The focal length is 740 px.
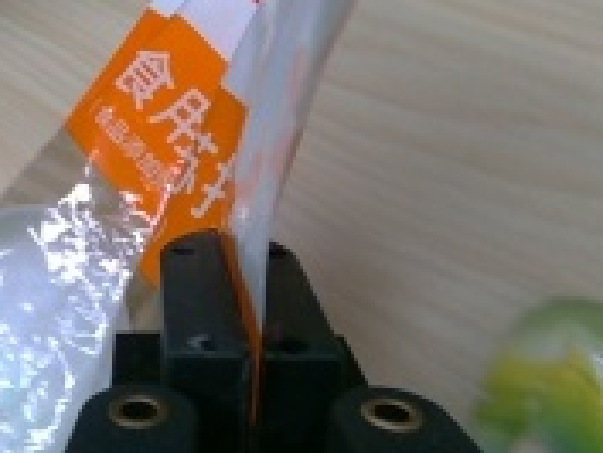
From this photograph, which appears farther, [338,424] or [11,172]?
[11,172]

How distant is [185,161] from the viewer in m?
0.136

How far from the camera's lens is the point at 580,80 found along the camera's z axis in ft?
0.804

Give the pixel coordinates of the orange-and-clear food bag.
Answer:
(175, 192)

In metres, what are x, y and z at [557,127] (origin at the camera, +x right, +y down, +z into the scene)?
(0.072, -0.029, 0.236)

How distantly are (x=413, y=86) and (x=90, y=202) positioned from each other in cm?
13.5

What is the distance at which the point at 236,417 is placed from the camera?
0.077 metres

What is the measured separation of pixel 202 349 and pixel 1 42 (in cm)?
26.8

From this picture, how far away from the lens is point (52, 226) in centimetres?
15.3

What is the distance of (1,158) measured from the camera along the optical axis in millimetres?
259

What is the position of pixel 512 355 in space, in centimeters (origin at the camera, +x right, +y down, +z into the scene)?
(5.0, 3.2, 19.6)

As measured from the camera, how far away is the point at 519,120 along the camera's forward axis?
239mm

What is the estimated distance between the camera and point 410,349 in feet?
0.656

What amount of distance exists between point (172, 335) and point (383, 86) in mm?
189

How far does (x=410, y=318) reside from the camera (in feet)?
0.673

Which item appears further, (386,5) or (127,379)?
(386,5)

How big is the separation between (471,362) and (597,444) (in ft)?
0.104

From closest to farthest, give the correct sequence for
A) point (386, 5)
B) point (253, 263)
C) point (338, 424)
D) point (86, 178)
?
point (338, 424), point (253, 263), point (86, 178), point (386, 5)
